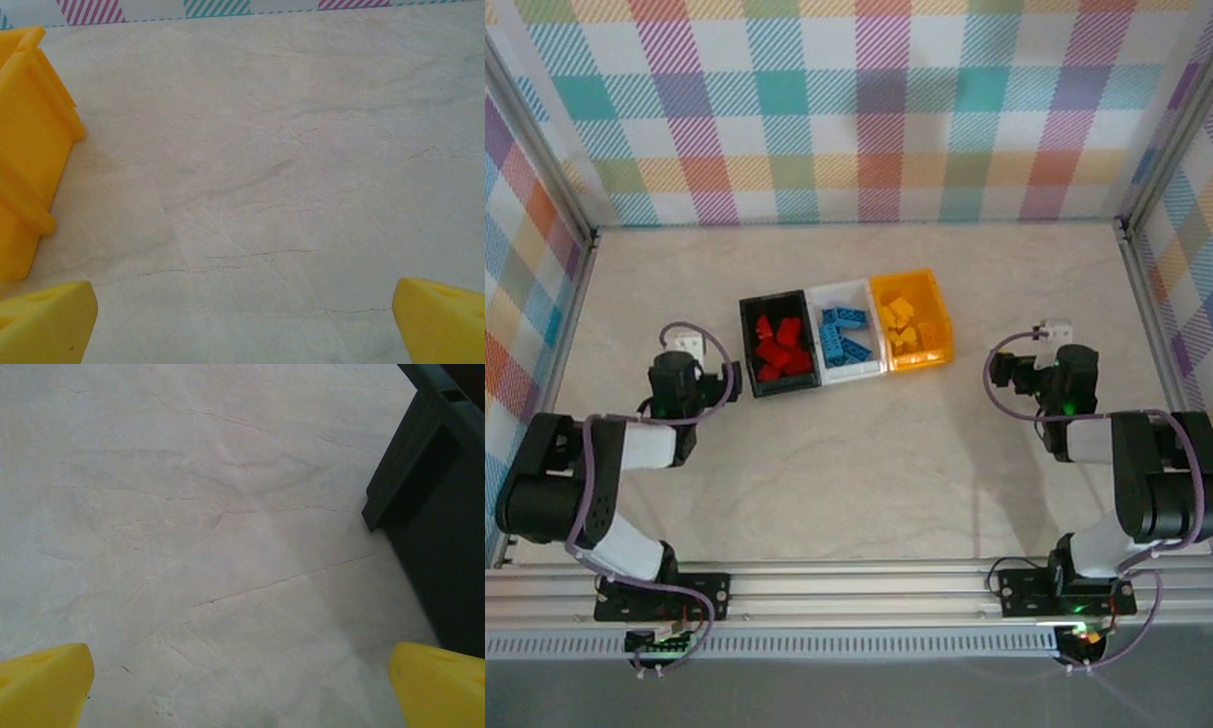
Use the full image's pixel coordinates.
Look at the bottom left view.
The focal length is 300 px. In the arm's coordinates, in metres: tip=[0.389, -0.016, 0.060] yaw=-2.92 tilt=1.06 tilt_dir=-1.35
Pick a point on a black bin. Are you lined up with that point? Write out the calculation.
Black bin: pixel (439, 508)
Going straight down, the gripper lands at: (238, 684)
Error right in the picture ≈ 0.082 m
Error up in the picture ≈ 0.057 m
Picture right, in the arm's axes = (cos(yaw), sin(yaw)) = (cos(-2.92), sin(-2.92)) = (-0.976, -0.220)
Picture up, in the arm's axes = (-sin(yaw), cos(yaw)) = (0.220, -0.976)
Move = error right × picture right + error up × picture up = 0.082 × (-0.976, -0.220) + 0.057 × (0.220, -0.976) = (-0.067, -0.074) m
Target = tip + move = (0.389, -0.016) + (-0.067, -0.074) = (0.322, -0.090) m
Distance to move = √((-0.067)² + (-0.074)²) = 0.100 m
Lined up (within 0.02 m)? 0.100 ≥ 0.02, so no
